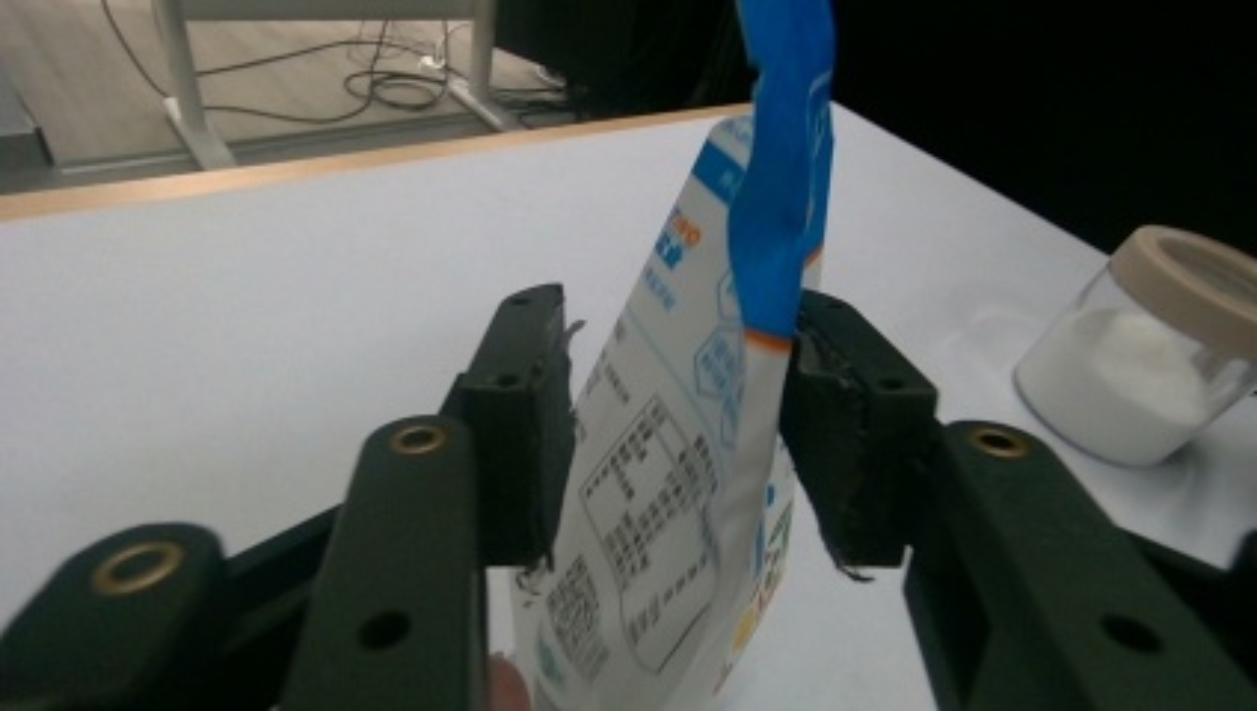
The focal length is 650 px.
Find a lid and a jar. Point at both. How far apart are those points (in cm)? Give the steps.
Lid: pixel (1181, 274), depth: about 27.3 cm
Jar: pixel (1136, 368), depth: about 29.1 cm
Gap in the image plane: about 4.1 cm
Depth gap = 29.1 - 27.3 = 1.8 cm
Total distance = sqrt(gap in the image plane^2 + depth gap^2) = sqrt(4.1^2 + 1.8^2) = 4.5 cm
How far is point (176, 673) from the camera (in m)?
0.049
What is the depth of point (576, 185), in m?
0.402
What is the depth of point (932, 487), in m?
0.074
